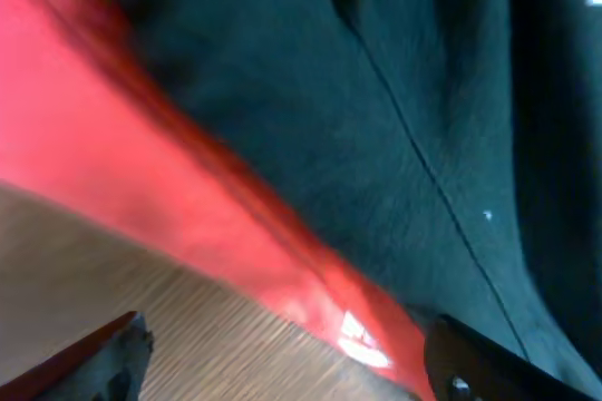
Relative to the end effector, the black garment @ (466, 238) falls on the right.
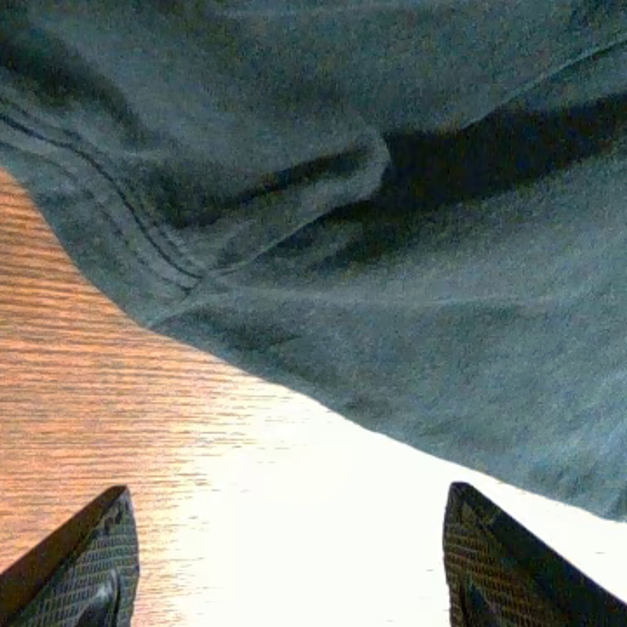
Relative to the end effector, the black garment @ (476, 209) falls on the right.
